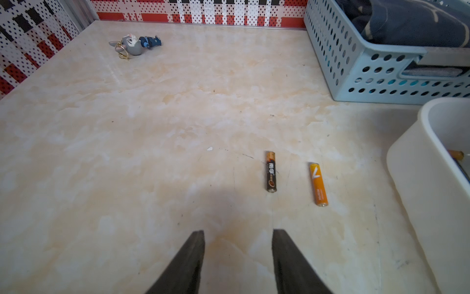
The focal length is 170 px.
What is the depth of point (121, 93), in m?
0.259
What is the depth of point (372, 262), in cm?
14.6
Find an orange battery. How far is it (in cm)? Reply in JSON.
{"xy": [317, 181], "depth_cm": 17.7}
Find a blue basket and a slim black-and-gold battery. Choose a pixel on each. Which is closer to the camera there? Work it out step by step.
Blue basket: pixel (363, 67), depth ≈ 20.5 cm
Slim black-and-gold battery: pixel (271, 188), depth ≈ 17.2 cm
Depths: 17.2 < 20.5
Answer: slim black-and-gold battery
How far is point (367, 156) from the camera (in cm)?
20.4
